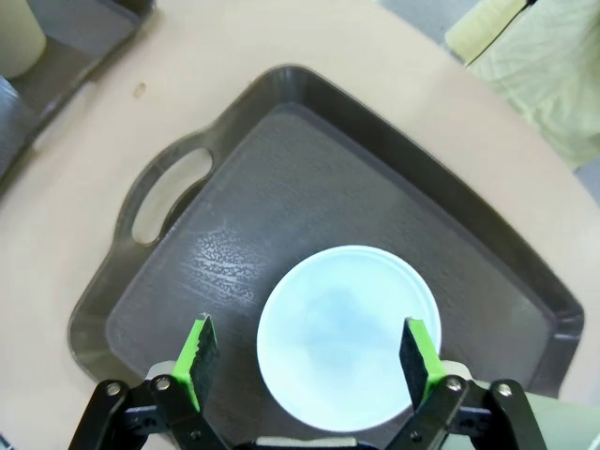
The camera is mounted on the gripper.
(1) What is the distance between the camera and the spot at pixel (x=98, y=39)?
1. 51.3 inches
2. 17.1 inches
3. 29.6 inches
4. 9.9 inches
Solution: 4
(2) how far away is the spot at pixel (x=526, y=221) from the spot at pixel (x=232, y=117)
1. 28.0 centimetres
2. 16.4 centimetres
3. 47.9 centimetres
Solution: 1
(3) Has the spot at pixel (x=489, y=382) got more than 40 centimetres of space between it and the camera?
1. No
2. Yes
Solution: 1
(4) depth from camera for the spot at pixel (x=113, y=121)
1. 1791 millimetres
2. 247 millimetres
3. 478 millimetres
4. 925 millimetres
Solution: 2
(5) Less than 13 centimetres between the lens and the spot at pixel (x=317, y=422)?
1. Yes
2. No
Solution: 2
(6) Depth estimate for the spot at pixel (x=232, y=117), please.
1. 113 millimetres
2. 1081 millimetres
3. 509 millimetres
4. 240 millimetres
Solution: 4
